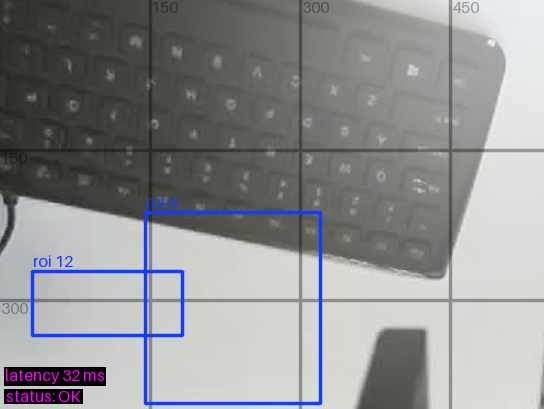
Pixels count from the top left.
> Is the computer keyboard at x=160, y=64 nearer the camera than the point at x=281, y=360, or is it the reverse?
the computer keyboard at x=160, y=64
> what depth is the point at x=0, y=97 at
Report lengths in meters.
0.533 m
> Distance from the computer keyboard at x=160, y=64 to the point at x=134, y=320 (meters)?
0.160 m
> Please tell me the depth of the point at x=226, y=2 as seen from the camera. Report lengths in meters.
0.508 m
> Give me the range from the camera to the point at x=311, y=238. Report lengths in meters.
0.552 m
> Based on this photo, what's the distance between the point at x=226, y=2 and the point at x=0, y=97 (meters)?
0.117 m
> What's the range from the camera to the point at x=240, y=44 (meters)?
0.515 m
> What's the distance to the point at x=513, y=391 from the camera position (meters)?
0.615 m
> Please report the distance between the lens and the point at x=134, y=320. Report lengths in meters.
0.611 m
